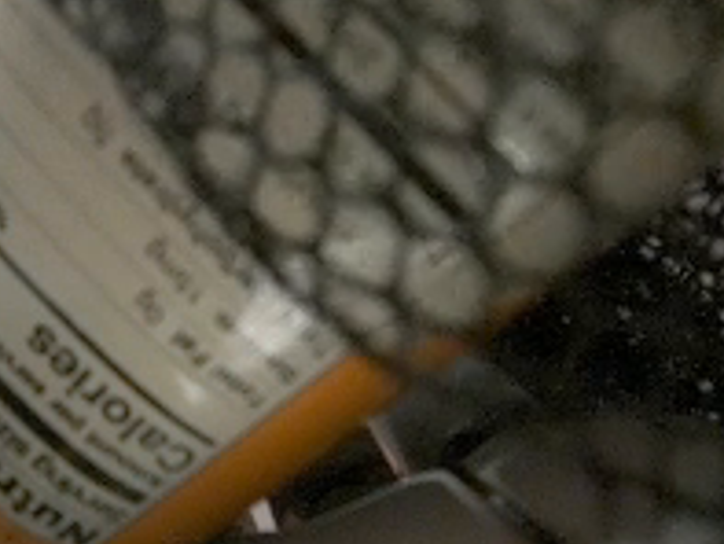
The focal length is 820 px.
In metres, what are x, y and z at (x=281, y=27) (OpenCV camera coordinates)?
(-0.005, -0.014, 0.055)

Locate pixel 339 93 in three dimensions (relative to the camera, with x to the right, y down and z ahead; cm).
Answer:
(-0.2, -1.1, 5.7)

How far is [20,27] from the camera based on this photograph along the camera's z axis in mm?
54

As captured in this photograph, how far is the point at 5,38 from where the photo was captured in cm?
5.4

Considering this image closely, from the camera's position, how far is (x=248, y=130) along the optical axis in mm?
57

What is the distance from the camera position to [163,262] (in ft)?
0.192

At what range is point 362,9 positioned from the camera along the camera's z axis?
0.182ft

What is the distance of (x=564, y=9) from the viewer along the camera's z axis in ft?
0.187

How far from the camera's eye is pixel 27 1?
0.176ft

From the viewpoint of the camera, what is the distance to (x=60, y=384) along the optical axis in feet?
0.199

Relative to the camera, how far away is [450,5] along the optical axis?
56 millimetres

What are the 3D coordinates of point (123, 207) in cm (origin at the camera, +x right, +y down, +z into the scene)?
(-1.7, -0.4, 5.7)
